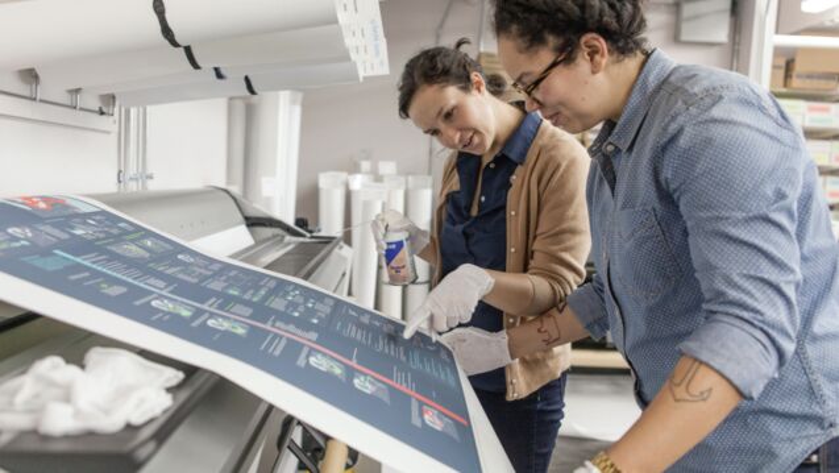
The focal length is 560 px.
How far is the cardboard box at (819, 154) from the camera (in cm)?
336.7
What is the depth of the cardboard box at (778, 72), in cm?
344.5
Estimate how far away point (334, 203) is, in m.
3.416
